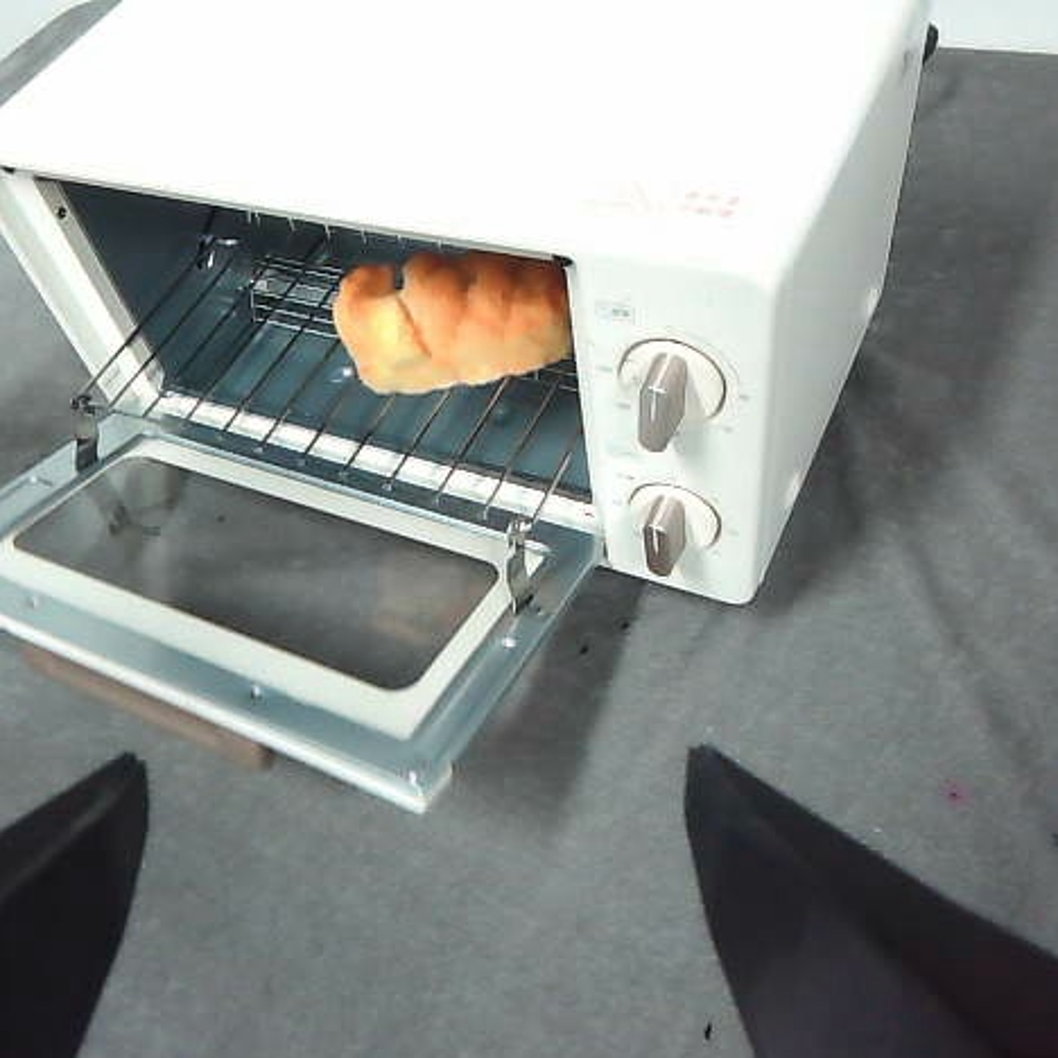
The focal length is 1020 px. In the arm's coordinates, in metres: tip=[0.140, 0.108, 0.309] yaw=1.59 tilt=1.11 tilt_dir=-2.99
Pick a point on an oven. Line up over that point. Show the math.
Oven: at (464, 116)
Going straight down, the gripper lands: below the image
Error right in the image ≈ -0.001 m
Error up in the image ≈ 0.312 m
Image right, in the arm's axes = (cos(yaw), sin(yaw)) = (cos(1.59), sin(1.59)) = (-0.019, 1.000)
Image up, in the arm's axes = (-sin(yaw), cos(yaw)) = (-1.000, -0.019)
Move = error right × image right + error up × image up = -0.001 × (-0.019, 1.000) + 0.312 × (-1.000, -0.019) = (-0.312, -0.007) m
Goal = tip + move = (0.140, 0.108) + (-0.312, -0.007) = (-0.172, 0.101) m
Length of the move = √((-0.312)² + (-0.007)²) = 0.312 m
Lined up before the move (within 0.02 m)? 0.312 ≥ 0.02, so no
